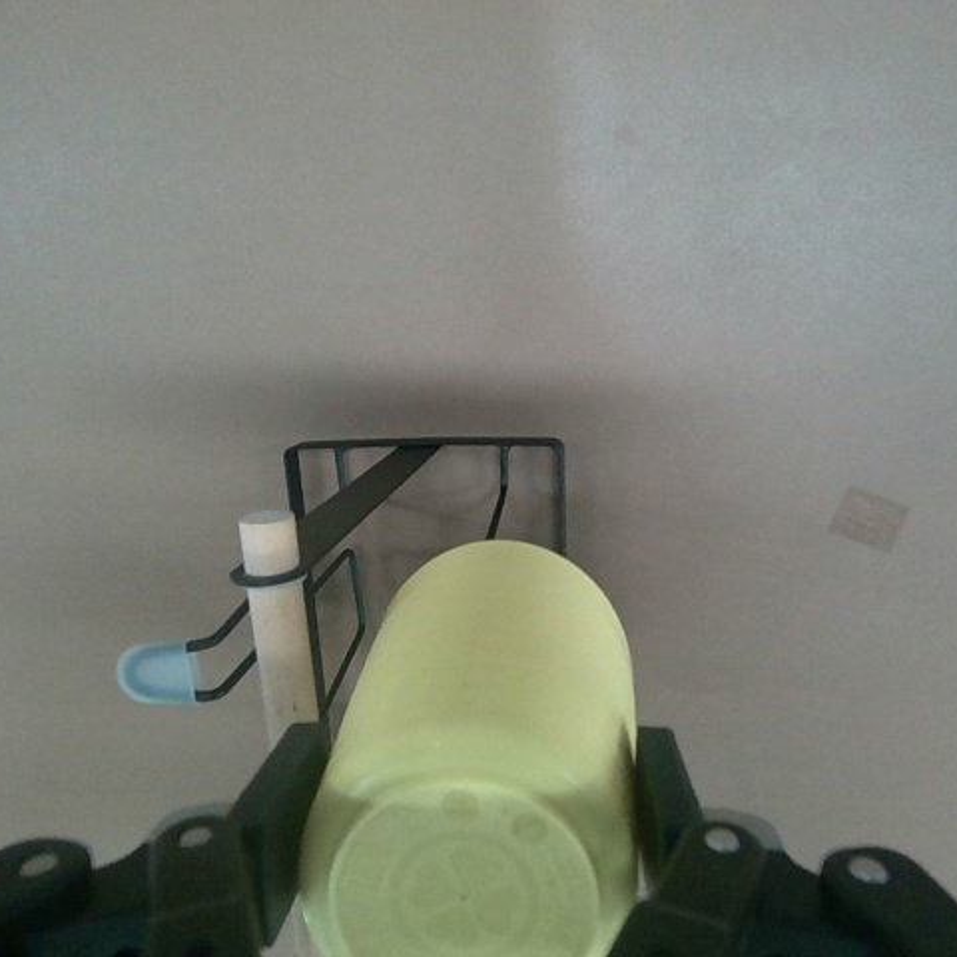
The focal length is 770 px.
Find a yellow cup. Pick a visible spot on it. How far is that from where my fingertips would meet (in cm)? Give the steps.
Where the fingertips would meet: at (486, 762), depth ~ 16.4 cm
Yellow cup: at (473, 822), depth ~ 11.9 cm
Ahead = object depth - fingertip depth = 11.9 - 16.4 = -4.5 cm
Right of the fingertips ~ 0.1 cm
Down from the fingertips ~ -0.7 cm
Total distance = sqrt(ahead**2 + right**2 + down**2) = sqrt((-4.5)**2 + 0.1**2 + (-0.7)**2) = 4.6 cm
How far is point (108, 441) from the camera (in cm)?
38.0
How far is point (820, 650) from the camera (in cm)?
36.8
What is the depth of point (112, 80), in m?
0.339
